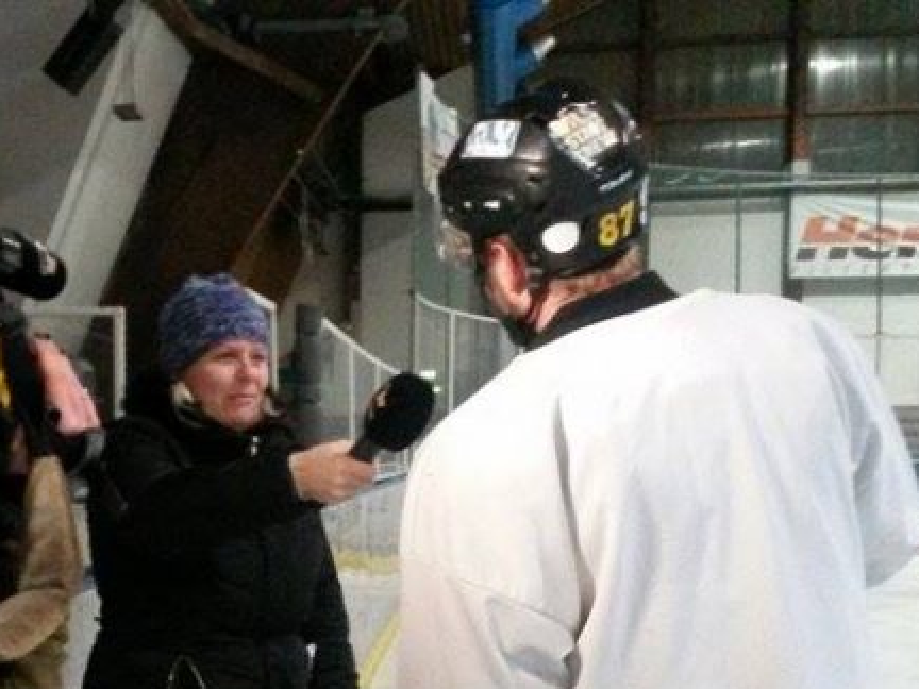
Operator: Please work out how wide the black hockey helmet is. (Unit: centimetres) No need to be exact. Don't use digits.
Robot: twenty-six centimetres
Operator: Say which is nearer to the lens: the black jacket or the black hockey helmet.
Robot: the black hockey helmet
